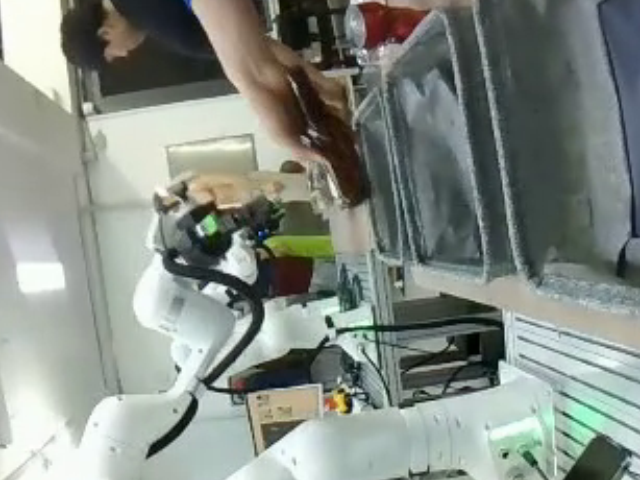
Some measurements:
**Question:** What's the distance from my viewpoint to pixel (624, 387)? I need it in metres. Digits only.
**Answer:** 0.825

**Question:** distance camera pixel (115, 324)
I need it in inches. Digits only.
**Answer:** 228.4

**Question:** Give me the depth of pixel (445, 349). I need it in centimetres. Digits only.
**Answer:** 257.3

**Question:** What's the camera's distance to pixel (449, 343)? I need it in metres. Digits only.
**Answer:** 2.568

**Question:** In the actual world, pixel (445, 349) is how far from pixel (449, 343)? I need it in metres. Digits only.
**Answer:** 0.027

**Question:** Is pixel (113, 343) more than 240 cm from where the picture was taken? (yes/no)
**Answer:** Yes.

